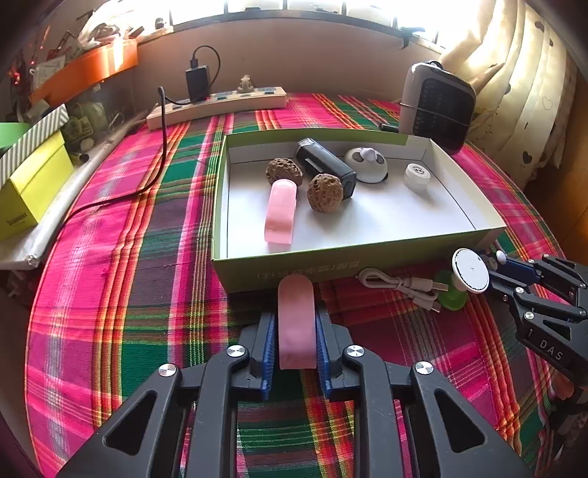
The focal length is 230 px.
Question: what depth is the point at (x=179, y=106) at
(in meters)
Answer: 0.30 m

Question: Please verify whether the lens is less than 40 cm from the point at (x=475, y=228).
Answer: yes

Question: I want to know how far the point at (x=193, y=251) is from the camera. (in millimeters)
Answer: 151 mm

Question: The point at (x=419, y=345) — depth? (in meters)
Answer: 0.12 m

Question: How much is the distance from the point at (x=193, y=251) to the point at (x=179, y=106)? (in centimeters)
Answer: 32 cm

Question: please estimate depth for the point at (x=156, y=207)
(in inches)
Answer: 7 in

